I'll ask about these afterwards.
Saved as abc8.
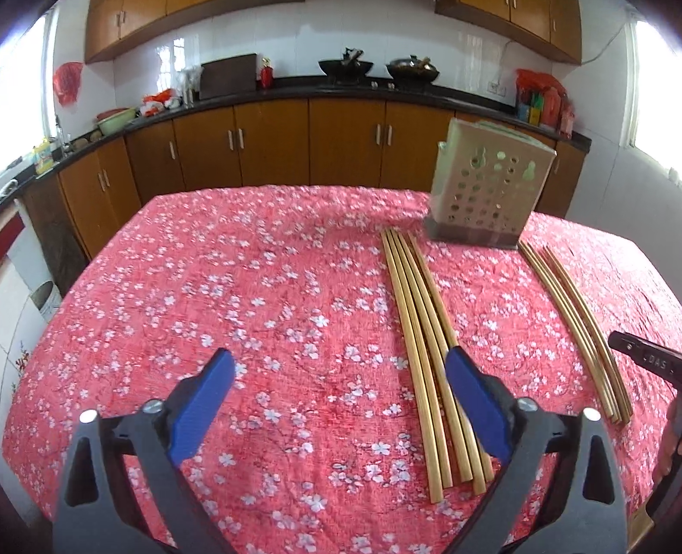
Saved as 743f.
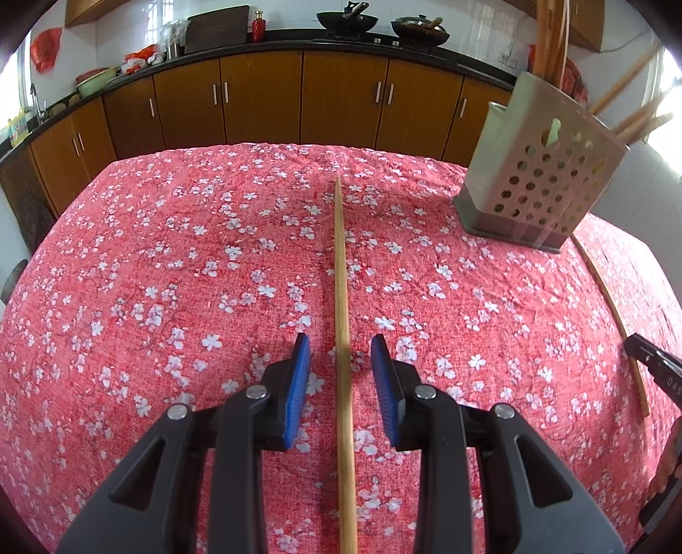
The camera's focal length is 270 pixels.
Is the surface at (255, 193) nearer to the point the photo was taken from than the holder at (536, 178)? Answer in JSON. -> {"estimate": false}
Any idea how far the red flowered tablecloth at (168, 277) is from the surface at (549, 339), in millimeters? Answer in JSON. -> {"estimate_mm": 263}
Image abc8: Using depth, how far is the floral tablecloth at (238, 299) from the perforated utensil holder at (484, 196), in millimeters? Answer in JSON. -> {"estimate_mm": 270}
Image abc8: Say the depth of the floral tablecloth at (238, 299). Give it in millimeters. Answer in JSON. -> {"estimate_mm": 217}
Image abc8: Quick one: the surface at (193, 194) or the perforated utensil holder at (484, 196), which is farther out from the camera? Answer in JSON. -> {"estimate": "surface at (193, 194)"}
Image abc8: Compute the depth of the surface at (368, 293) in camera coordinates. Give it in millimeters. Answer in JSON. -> {"estimate_mm": 229}
